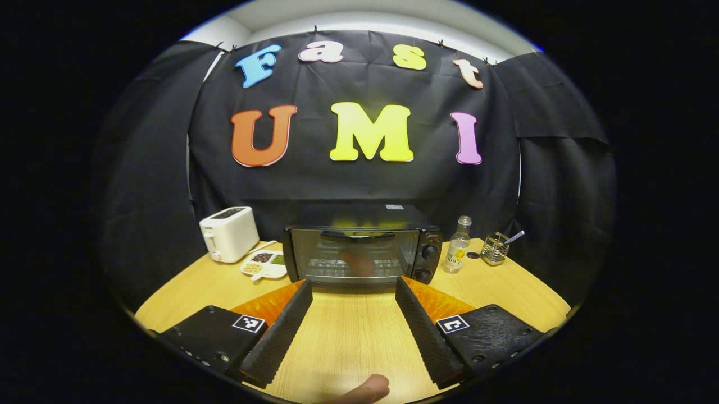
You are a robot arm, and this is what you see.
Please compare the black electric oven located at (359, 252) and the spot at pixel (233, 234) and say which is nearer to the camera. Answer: black electric oven located at (359, 252)
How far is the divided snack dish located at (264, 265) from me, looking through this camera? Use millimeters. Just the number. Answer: 444
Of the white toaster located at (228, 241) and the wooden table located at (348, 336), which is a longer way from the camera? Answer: white toaster
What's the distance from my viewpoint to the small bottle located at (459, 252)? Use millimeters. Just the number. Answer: 403
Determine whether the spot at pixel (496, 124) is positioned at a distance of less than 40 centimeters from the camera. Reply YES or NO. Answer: NO
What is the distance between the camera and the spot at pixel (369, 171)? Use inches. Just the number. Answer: 26.8
